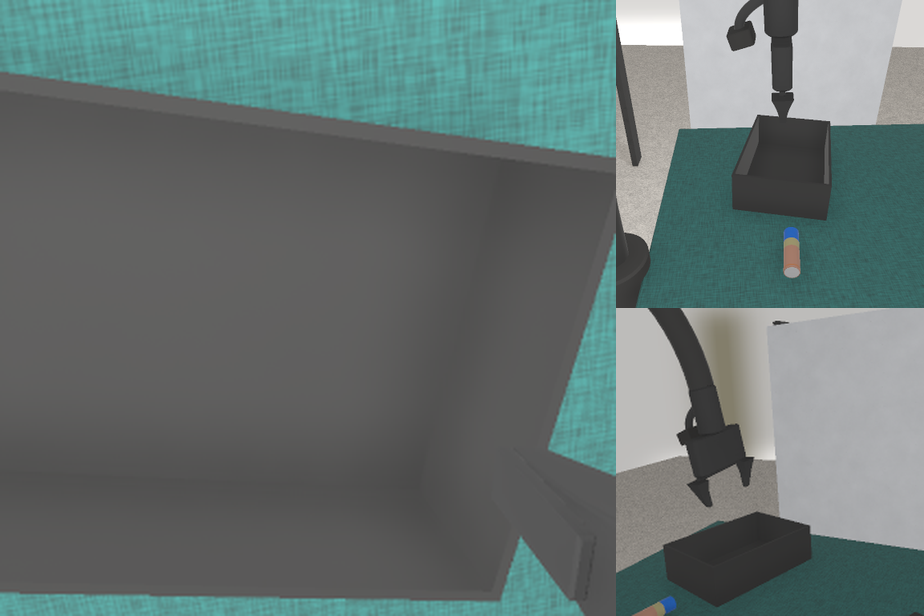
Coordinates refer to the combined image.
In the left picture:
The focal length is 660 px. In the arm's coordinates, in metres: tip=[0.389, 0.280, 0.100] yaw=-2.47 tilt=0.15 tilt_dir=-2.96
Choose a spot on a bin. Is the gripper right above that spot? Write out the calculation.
Bin: pixel (166, 324)
Spot straight below the gripper: (182, 276)
Error right in the image ≈ -0.007 m
Error up in the image ≈ -0.018 m
Image right, in the arm's axes = (cos(yaw), sin(yaw)) = (cos(-2.47), sin(-2.47)) = (-0.783, -0.622)
Image up, in the arm's axes = (-sin(yaw), cos(yaw)) = (0.622, -0.783)
Move = error right × image right + error up × image up = -0.007 × (-0.783, -0.622) + (-0.018) × (0.622, -0.783) = (-0.006, 0.018) m
Target = tip + move = (0.389, 0.280) + (-0.006, 0.018) = (0.383, 0.298) m
Length of the move = √((-0.006)² + 0.018²) = 0.019 m
Lined up (within 0.02 m)? 0.019 < 0.02, so yes
